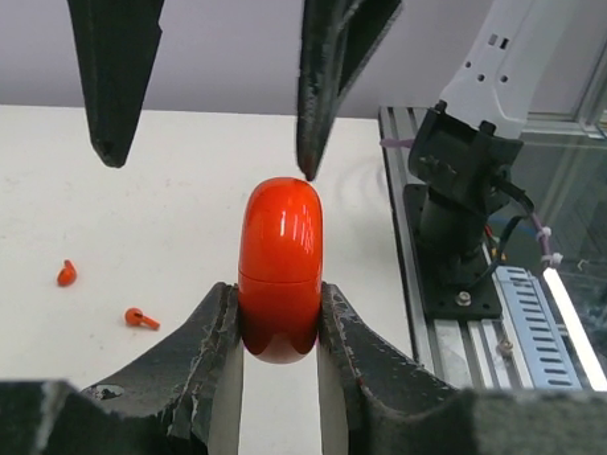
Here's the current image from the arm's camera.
Does the point at (159, 69) lie beyond 100 centimeters of the camera?
Nope.
How far off is the point at (369, 210) from whoever took this picture? In centimeters, please. A rough figure will do.
Approximately 58 centimeters.
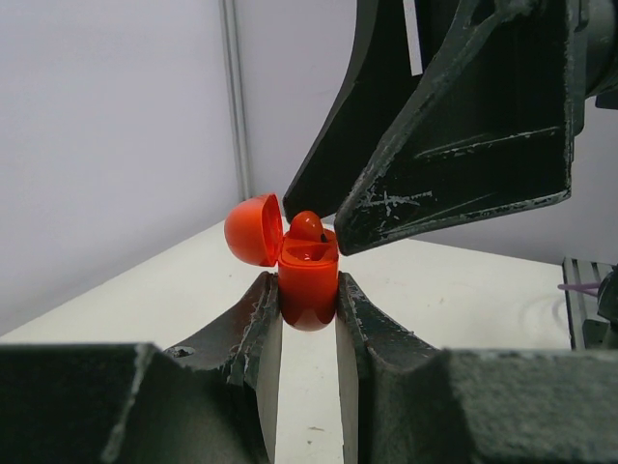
Does the point at (547, 132) lie beyond 7 centimeters of the camera?
Yep.
How far off is the point at (329, 178) from whoever took this picture? In centimeters, please. A rough figure will do.
Approximately 17 centimeters.
